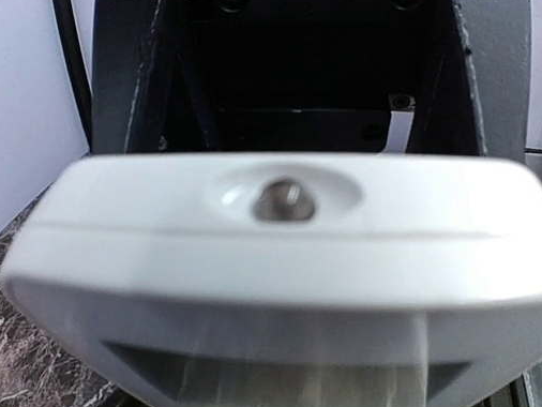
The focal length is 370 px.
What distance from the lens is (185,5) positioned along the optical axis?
0.078 meters

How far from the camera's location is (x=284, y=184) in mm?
29

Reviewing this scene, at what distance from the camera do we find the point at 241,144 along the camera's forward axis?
0.115 metres

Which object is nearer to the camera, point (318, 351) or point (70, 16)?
point (318, 351)

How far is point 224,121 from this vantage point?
108 mm

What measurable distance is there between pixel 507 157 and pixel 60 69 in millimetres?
865

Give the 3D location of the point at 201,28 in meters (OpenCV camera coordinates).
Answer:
(-0.017, -0.044, 0.084)

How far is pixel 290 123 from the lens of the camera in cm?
10.7

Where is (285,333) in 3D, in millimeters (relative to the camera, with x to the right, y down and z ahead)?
(1, 10, 26)

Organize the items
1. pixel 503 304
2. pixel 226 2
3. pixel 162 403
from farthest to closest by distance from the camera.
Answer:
pixel 226 2
pixel 162 403
pixel 503 304

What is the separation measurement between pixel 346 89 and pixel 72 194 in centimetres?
8.1

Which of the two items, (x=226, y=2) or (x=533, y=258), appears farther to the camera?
(x=226, y=2)

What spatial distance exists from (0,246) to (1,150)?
0.619ft

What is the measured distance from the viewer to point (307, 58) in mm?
88

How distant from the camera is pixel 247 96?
10.1cm

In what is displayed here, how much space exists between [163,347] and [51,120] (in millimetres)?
825

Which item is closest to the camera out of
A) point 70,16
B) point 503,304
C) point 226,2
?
point 503,304

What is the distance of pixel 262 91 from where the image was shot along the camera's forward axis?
0.099 metres

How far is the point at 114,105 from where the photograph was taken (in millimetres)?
62

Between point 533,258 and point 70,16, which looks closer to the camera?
point 533,258

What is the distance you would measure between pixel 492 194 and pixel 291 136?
87 millimetres

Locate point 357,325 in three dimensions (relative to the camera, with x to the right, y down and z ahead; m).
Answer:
(0.006, 0.008, 0.024)

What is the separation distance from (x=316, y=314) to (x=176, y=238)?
0.45 inches
